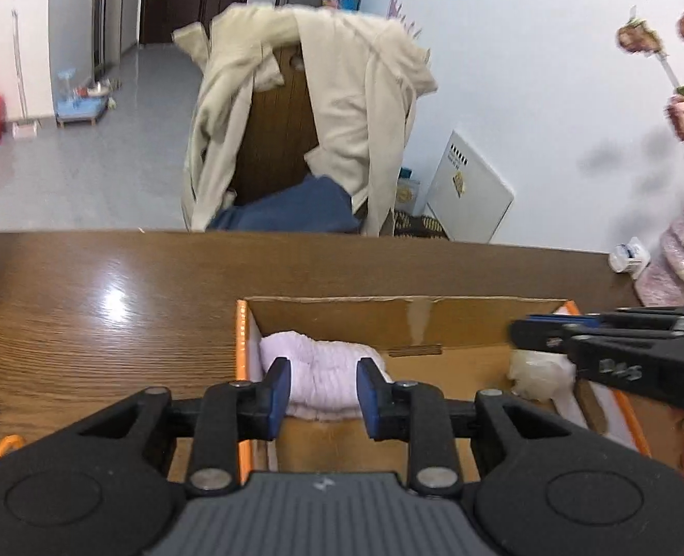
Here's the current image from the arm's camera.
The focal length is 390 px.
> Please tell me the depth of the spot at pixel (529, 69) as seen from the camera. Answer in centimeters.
~90.5cm
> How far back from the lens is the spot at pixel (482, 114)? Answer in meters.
~1.143m
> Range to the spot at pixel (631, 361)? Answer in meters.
~0.118m
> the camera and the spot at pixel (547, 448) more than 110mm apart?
No
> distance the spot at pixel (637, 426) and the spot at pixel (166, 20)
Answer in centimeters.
~465.8cm
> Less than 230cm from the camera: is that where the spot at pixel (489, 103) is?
Yes
